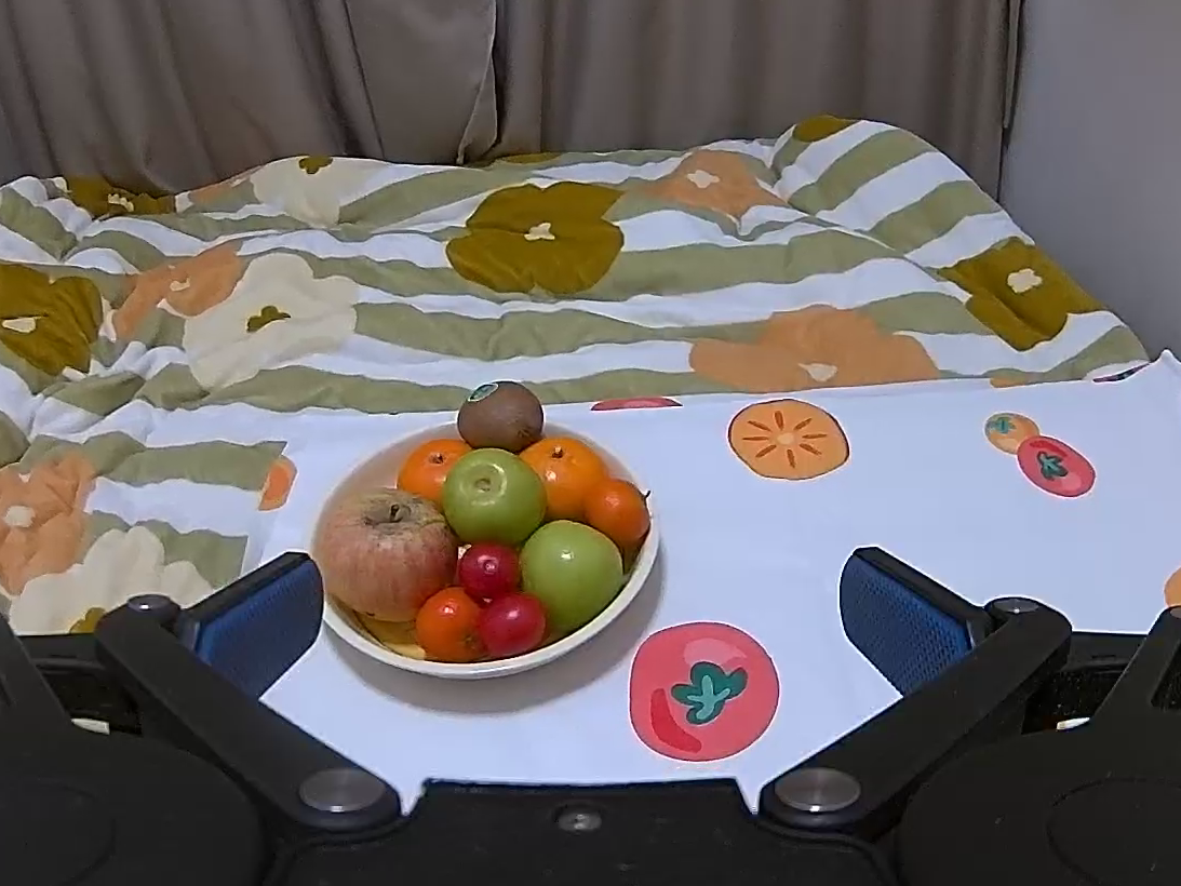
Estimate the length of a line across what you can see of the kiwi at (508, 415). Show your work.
True span ≈ 5.2 cm
Edges: (458, 410), (544, 420)
Span in the image = √((544 - 458)² + (420 - 410)²) = 87 px
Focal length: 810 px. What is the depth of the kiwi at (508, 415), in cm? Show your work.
Distance = focal length × true span / span in the image = 810 × 5.2 / 87 = 48.4 cm
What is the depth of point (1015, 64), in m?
1.361
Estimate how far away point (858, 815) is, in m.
0.058
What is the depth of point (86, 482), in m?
0.816
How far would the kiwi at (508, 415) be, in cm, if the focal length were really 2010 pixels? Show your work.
Distance = focal length × true span / span in the image = 2010 × 5.2 / 87 = 120.1 cm
